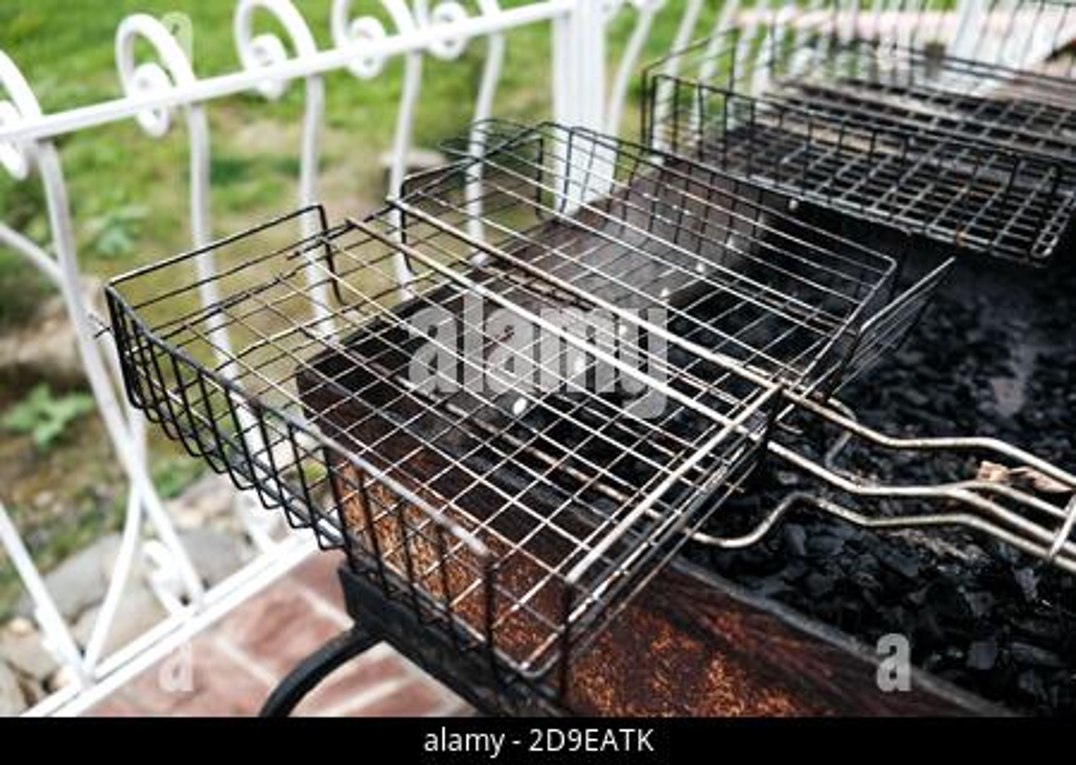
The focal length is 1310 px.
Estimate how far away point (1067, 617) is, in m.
0.609
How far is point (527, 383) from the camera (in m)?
0.681
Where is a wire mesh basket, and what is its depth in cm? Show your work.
Pixel: (510, 376)
Opposite edges: (137, 405), (912, 319)
Size in pixels = √((912 − 137)² + (405 − 319)²) = 780 px
Physical size ≈ 40.0 cm
Depth = focal length × physical size / size in pixels = 1310 × 40.0 / 780 = 67.2 cm
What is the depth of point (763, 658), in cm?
54.7
